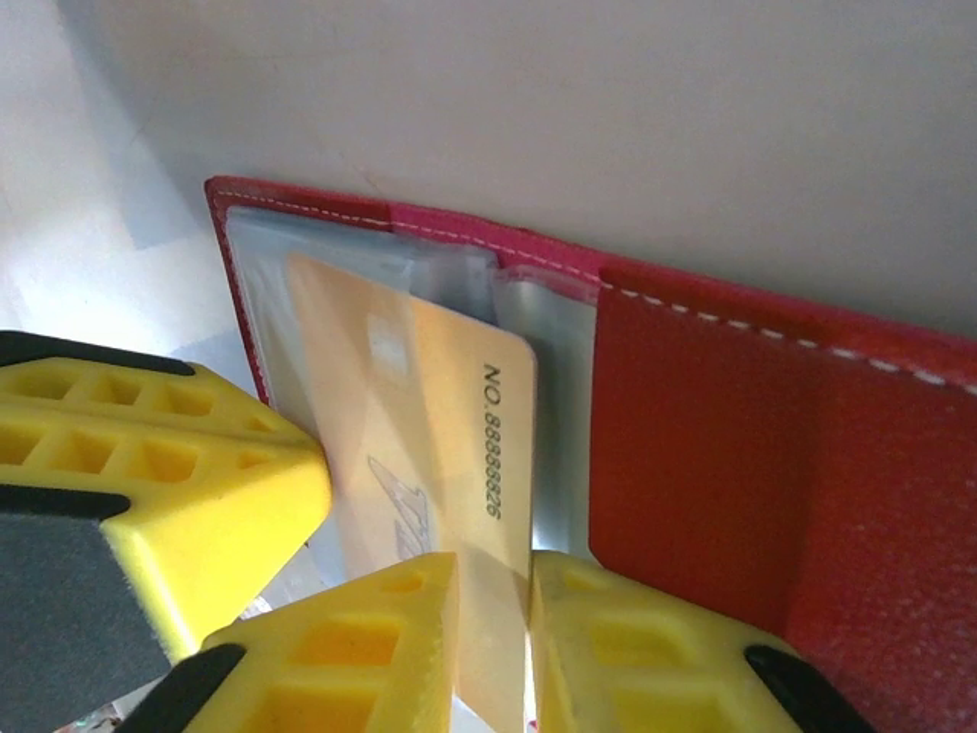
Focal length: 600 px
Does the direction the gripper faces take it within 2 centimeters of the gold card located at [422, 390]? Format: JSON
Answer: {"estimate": false}
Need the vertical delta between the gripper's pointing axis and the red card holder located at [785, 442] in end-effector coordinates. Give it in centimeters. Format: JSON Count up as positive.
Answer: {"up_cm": 4.0}
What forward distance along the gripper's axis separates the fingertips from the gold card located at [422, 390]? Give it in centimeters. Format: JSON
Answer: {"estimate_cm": 0.9}
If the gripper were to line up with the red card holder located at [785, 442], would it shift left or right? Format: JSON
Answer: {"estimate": "right"}
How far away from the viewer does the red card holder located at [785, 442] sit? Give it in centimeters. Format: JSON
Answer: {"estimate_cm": 5.8}
